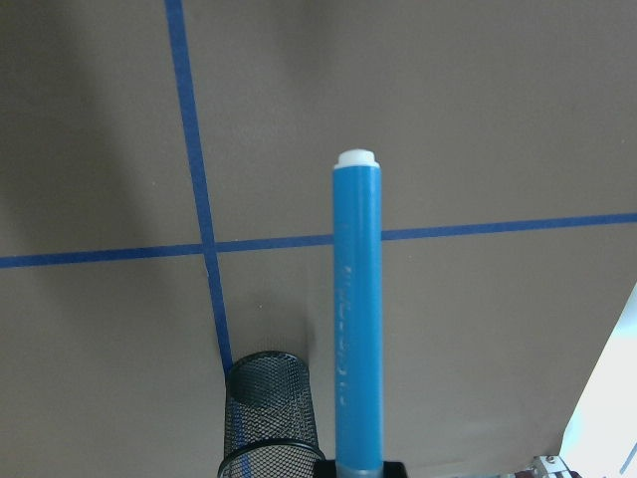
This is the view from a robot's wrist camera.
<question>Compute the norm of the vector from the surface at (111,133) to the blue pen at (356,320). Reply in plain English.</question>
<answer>Taking depth into account, the surface at (111,133) and the blue pen at (356,320) are 253 millimeters apart.</answer>
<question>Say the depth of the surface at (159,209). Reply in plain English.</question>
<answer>Along the camera's viewing axis, the surface at (159,209) is 345 millimeters out.</answer>
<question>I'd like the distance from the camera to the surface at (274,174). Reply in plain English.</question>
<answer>The camera sees the surface at (274,174) at a depth of 342 millimeters.</answer>
